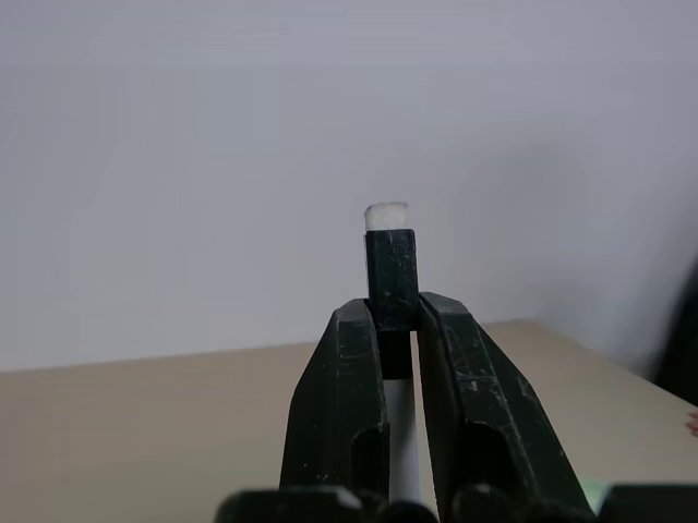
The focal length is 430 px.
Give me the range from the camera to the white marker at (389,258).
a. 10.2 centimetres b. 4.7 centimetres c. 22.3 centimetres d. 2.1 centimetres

a.

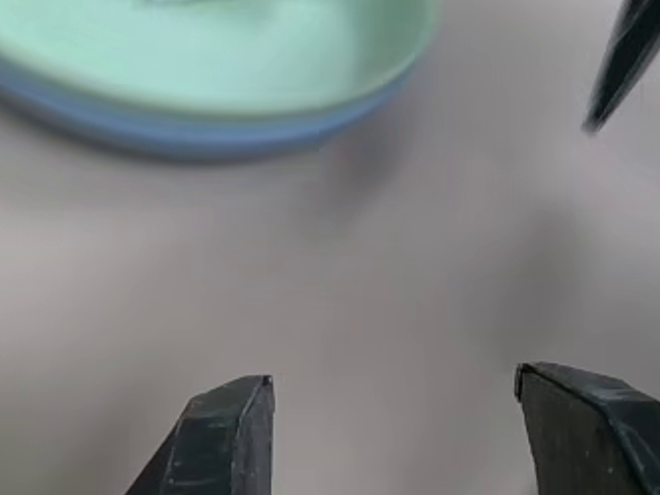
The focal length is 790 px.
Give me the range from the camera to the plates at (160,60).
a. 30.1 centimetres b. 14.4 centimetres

a.

